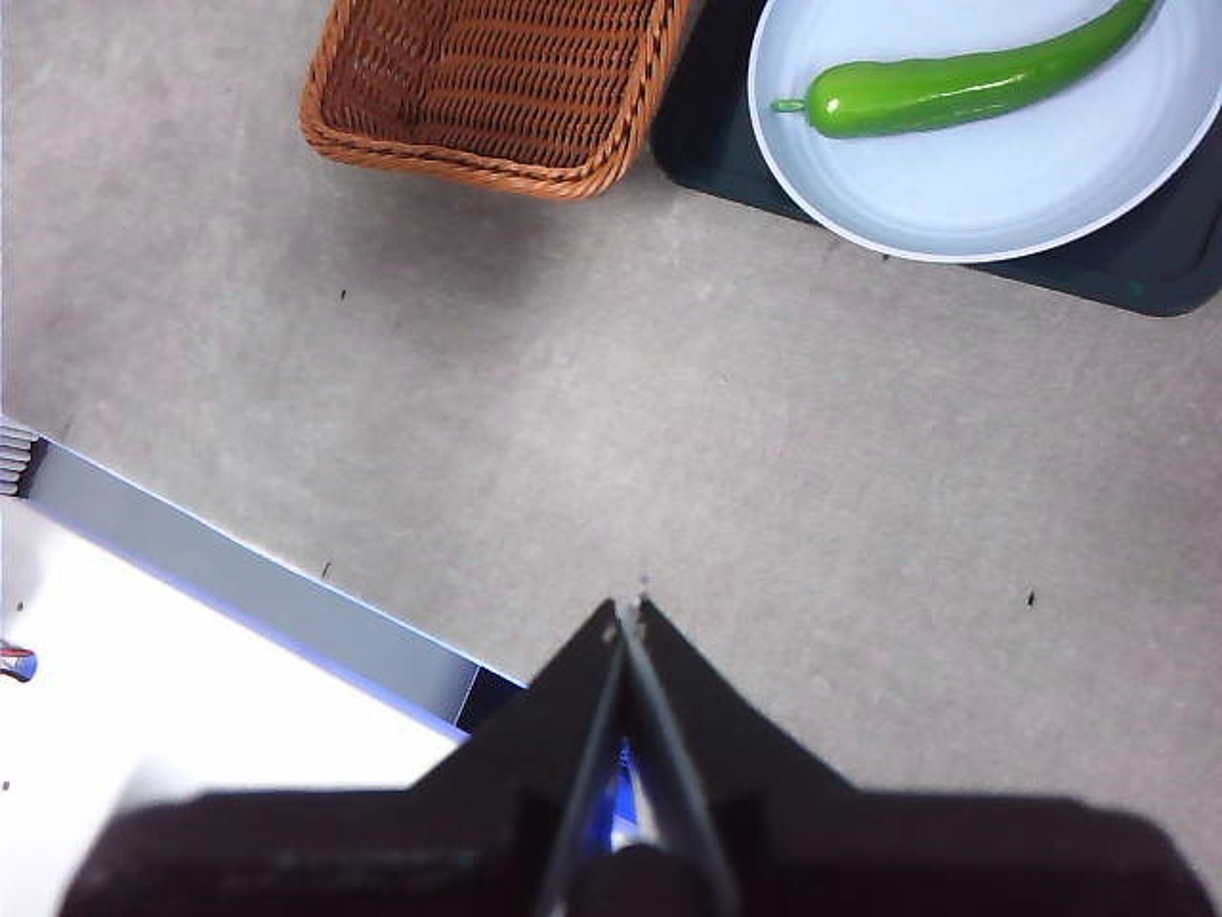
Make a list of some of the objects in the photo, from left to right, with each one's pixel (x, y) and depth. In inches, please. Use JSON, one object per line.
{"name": "brown wicker basket", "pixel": [537, 98], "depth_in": 18.0}
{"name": "green chili pepper", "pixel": [854, 98], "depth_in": 15.0}
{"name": "white plate", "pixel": [1047, 174], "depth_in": 14.9}
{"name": "black tray", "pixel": [1163, 258], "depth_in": 14.2}

